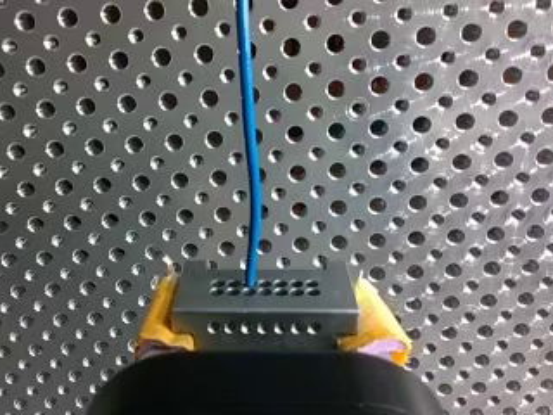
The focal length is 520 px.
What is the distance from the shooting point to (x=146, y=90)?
0.248m

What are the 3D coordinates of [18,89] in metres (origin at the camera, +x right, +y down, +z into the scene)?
(-0.125, -0.057, 0.250)

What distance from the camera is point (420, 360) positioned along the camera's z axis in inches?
12.02

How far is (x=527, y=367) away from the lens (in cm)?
30.7

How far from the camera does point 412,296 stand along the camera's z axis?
0.289 metres

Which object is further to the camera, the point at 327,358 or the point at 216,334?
the point at 216,334

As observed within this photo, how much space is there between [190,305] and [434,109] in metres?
0.180

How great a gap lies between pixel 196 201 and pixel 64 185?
2.75 inches

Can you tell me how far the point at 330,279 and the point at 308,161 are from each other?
0.474 ft

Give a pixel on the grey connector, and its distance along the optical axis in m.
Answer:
(265, 301), 0.115 m

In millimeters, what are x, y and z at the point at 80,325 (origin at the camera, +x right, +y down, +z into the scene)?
(-114, 69, 298)

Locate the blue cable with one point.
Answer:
[253, 173]

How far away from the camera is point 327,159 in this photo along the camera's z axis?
261mm

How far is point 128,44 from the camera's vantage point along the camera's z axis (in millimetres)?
240

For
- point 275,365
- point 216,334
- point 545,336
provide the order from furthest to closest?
point 545,336 → point 216,334 → point 275,365

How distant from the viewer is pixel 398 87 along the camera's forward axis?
0.248 metres

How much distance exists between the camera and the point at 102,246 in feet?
0.915

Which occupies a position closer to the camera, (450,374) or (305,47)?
(305,47)

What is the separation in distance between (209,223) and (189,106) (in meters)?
0.062
